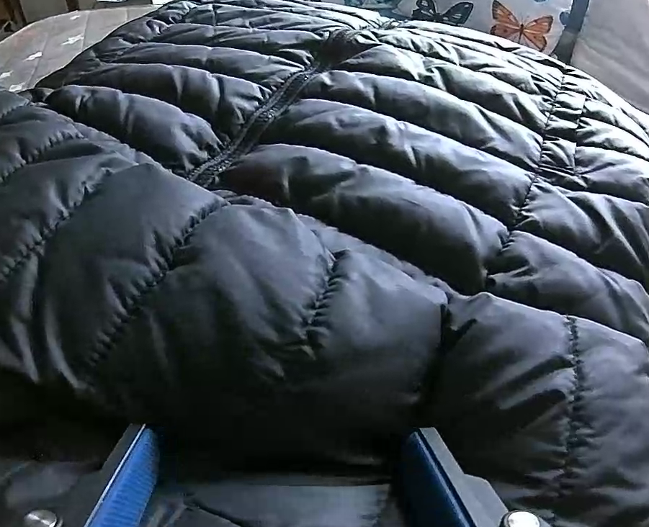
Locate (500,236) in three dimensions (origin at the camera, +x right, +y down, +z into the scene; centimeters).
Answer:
(7.2, -1.2, 17.1)

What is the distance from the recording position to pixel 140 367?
0.342 feet

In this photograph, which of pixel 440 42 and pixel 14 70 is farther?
pixel 14 70

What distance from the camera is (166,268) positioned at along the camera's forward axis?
0.12 meters

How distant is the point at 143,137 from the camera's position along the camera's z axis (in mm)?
212

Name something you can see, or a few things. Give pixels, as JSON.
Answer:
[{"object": "black jacket", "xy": [277, 220]}]

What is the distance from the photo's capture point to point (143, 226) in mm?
123

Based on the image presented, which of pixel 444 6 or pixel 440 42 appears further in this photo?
pixel 444 6

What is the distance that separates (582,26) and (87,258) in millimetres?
1826

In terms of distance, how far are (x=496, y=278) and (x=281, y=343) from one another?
3.67 inches

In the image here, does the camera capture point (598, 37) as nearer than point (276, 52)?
No

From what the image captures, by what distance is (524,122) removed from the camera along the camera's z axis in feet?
0.77

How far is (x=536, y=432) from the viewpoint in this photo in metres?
0.10

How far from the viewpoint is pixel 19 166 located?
0.14 m

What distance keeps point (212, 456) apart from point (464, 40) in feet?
1.18

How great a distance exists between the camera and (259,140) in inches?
8.79

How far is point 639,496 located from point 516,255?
102 millimetres

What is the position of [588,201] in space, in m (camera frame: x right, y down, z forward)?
(0.127, -0.033, 0.183)
